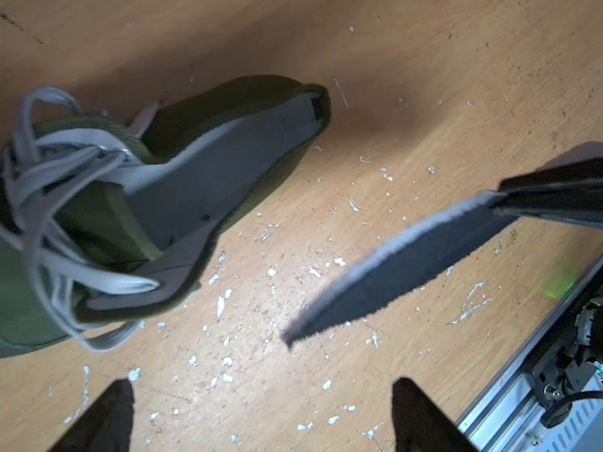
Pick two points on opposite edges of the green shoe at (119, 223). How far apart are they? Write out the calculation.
Actual span ≈ 10.5 cm
Edge pixels: (16, 126), (191, 291)
Span in the image = √((191 - 16)² + (291 - 126)²) = 241 px
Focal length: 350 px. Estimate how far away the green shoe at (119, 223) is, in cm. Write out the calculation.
Depth = focal length · actual span / span in the image = 350 · 10.5 / 241 = 15.2 cm
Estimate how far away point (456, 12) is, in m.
0.331
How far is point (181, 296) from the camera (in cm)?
16.5
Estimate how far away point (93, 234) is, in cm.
16.6
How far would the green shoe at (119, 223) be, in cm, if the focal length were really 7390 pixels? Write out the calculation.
Depth = focal length · actual span / span in the image = 7390 · 10.5 / 241 = 322.0 cm
